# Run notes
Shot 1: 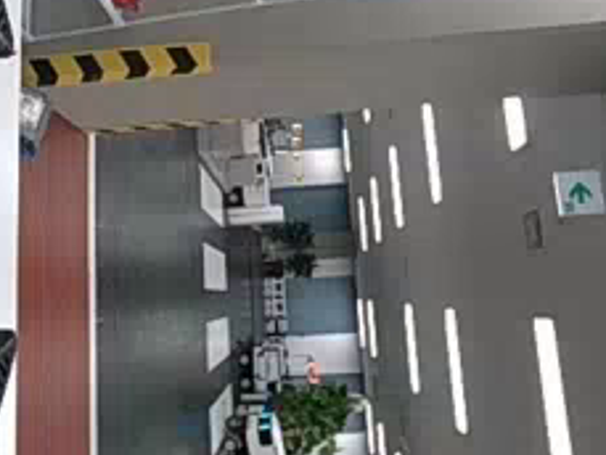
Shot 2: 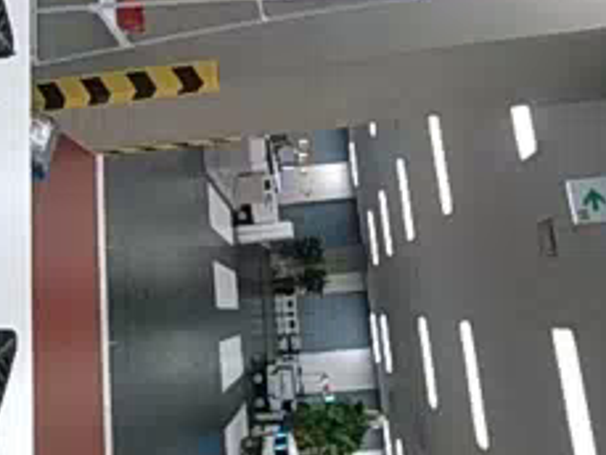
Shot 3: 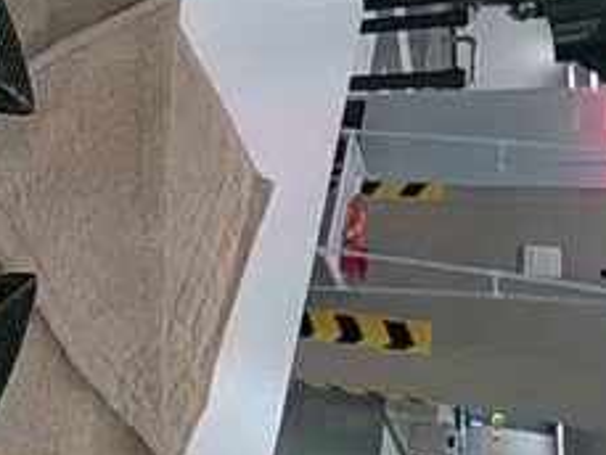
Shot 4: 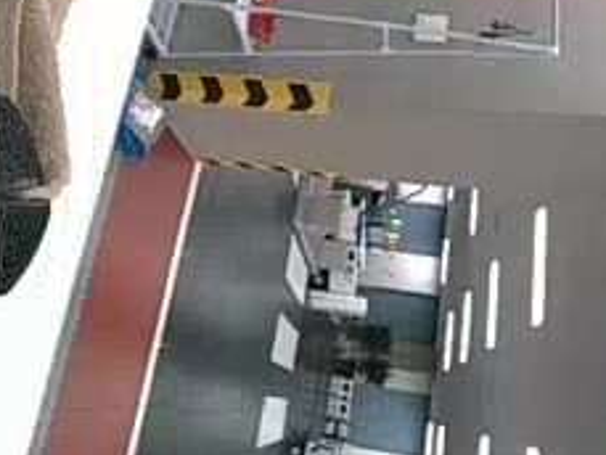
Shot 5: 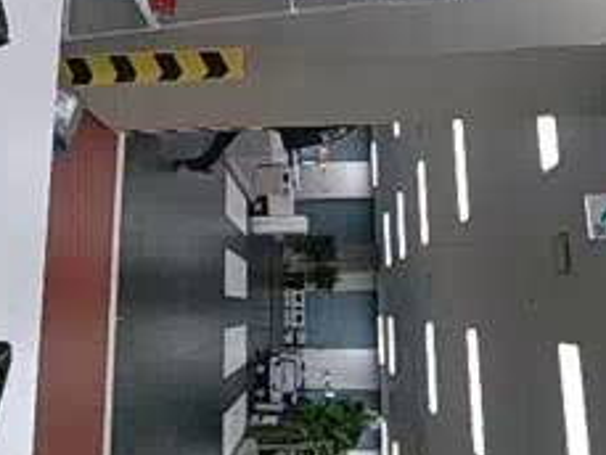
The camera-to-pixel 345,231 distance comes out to 14.72 m.
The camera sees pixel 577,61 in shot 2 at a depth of 2.43 m.
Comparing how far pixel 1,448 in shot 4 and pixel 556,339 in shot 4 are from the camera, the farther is pixel 556,339 in shot 4.
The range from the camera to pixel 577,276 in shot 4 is 5.21 m.
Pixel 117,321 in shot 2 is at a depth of 3.22 m.
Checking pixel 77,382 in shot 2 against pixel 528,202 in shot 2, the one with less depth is pixel 77,382 in shot 2.
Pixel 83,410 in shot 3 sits 0.27 m from the camera.
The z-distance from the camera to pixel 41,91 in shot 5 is 0.55 m.
